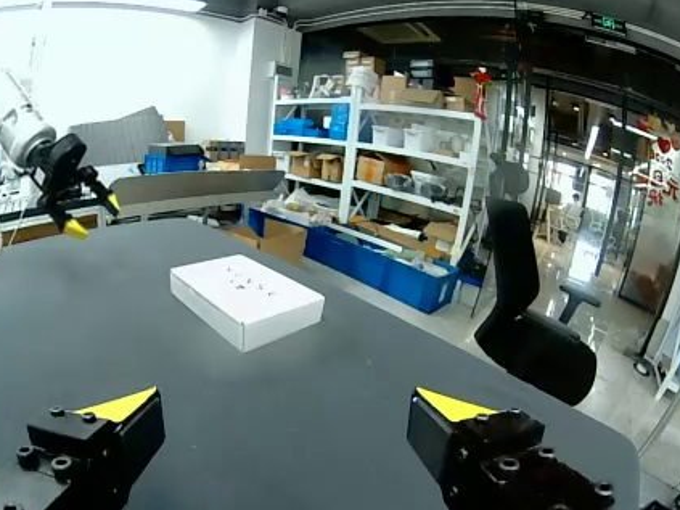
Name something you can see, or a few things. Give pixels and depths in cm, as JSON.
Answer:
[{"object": "box", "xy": [246, 300], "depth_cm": 42.8}]

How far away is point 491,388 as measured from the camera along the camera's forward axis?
0.373m

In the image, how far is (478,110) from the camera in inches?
84.62

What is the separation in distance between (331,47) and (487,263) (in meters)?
3.420

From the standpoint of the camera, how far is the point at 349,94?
3.122 m

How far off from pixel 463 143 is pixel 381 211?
4.095 feet

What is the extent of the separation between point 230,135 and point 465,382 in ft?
12.872

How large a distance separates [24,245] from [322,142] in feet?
9.755

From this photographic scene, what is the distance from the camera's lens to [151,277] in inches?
20.79

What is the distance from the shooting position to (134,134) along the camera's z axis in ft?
8.718

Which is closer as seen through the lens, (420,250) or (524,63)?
(524,63)

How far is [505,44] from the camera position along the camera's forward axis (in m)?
3.190

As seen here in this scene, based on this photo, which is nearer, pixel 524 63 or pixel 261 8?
pixel 524 63

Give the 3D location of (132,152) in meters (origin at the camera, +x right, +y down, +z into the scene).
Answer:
(-1.896, -1.012, 2.638)

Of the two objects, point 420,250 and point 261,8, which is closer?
point 420,250

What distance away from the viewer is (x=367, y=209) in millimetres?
3437

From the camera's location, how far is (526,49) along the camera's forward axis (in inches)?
73.82

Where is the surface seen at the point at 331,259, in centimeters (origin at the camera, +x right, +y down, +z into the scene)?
(-6.5, 3.8, 275.2)
